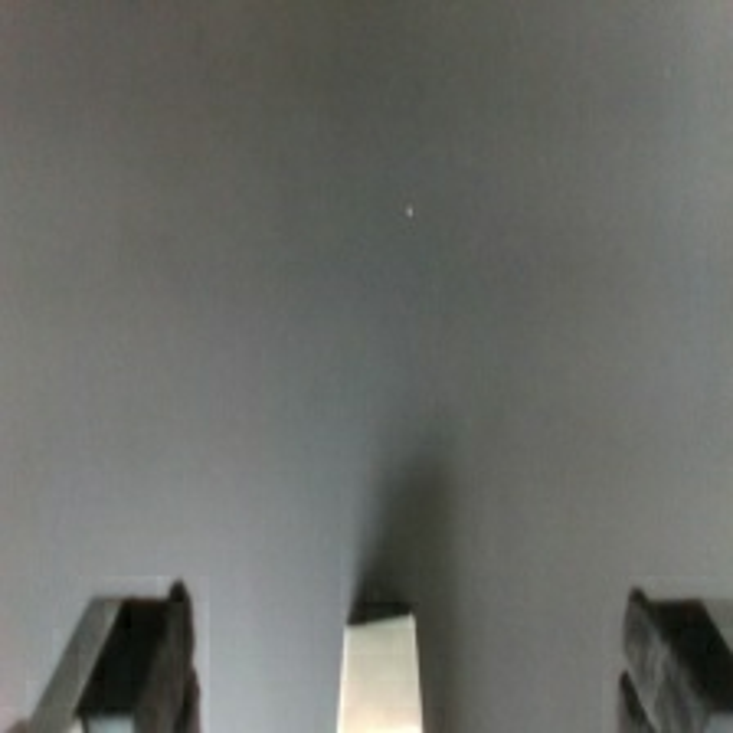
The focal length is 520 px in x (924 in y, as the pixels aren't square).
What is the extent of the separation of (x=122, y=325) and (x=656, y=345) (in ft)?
0.48

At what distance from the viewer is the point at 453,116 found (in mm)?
136

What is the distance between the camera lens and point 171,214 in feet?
0.47

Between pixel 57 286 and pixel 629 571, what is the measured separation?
169mm

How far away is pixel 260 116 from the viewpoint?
138 millimetres

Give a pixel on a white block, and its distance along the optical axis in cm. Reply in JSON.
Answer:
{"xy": [387, 672], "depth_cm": 14.3}

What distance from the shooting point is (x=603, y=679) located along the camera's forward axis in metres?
0.15

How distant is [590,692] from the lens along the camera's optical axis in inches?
6.14

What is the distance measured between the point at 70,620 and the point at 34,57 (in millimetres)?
92

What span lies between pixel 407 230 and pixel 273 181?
37mm

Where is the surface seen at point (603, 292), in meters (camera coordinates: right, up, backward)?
(0.063, 0.010, -0.141)

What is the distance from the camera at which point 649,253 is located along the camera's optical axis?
0.14 meters

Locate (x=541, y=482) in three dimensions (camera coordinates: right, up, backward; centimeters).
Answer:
(4.9, -2.0, -14.8)

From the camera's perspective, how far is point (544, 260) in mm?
140

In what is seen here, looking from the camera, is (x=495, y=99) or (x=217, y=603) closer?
(x=495, y=99)

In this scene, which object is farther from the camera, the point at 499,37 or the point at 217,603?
the point at 217,603

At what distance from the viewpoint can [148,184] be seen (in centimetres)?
14.1
